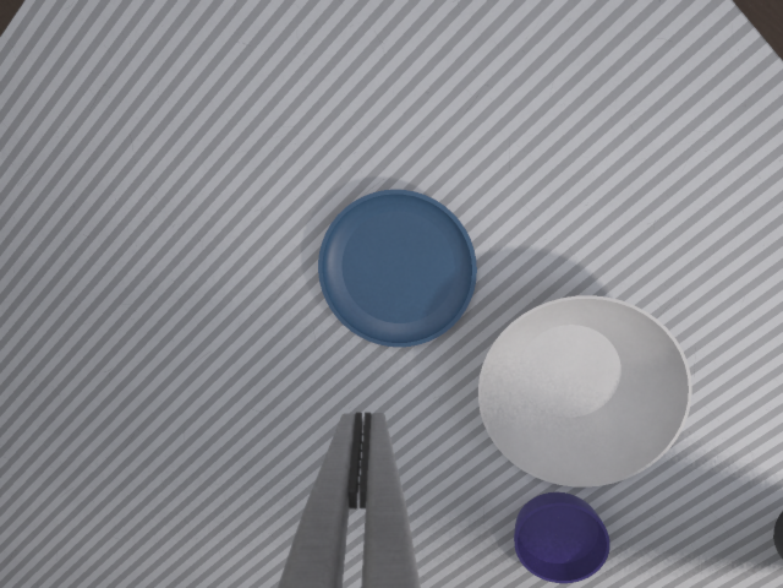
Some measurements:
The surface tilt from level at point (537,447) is 55°.
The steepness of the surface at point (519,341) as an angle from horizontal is 51°.
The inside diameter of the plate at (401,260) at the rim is 13 cm.
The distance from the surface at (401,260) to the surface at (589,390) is 20 cm.
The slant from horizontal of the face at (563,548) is 0°.
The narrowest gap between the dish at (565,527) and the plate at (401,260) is 18 cm.
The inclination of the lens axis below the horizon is 75°.
